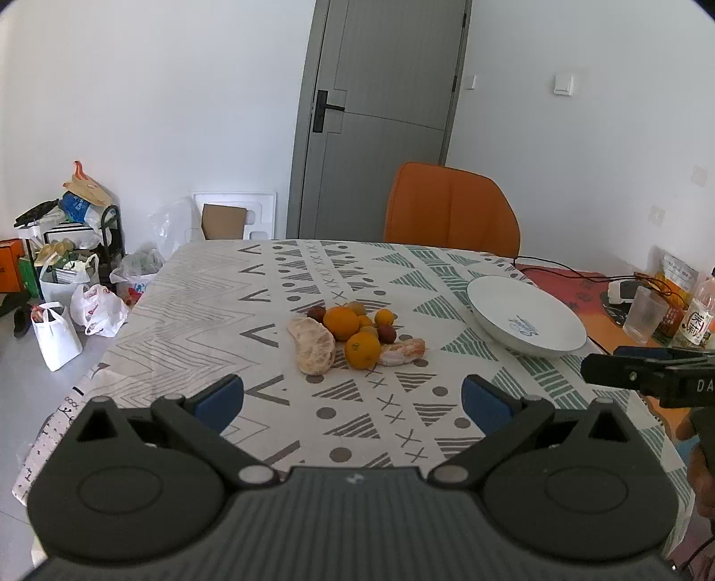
The estimated distance from the surface at [134, 233] to the surface at [167, 233] is 0.35 meters.
Measured from the camera, the surface at [198, 124] sits behind the surface at [361, 283] by 0.91 meters.
Between the surface at [361, 283] and the surface at [315, 264], the distance is 0.10 meters.
The real-world distance between the surface at [125, 151] and the surface at [495, 403] is approximately 1.98 meters.
The front-to-back separation from the surface at [315, 264] back to the surface at [134, 233] is 1.04 meters.
Looking at the surface at [495, 403] and the surface at [125, 151], the camera sits closer to the surface at [495, 403].
